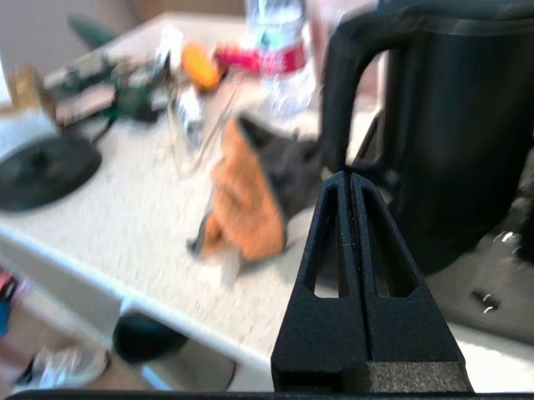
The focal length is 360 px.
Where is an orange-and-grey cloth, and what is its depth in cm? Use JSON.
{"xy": [265, 175], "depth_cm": 35.7}
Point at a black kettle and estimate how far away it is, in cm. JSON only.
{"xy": [473, 48], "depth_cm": 21.4}
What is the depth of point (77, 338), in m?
1.21
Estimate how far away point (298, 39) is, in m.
0.45
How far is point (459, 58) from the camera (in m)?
0.22
